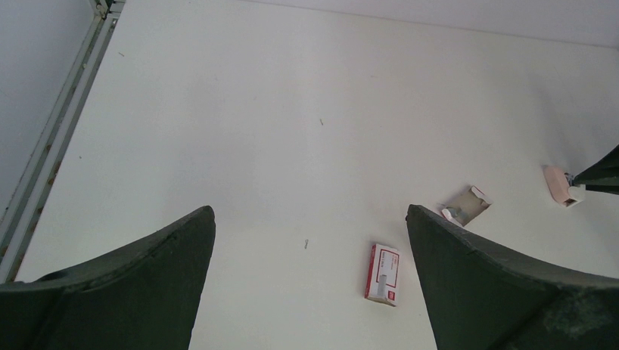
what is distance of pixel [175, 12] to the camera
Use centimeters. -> About 59.1 cm.
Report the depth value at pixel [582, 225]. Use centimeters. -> Around 49.5 cm.
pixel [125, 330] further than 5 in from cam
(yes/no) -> No.
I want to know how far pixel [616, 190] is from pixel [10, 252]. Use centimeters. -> Roughly 80.3 cm.
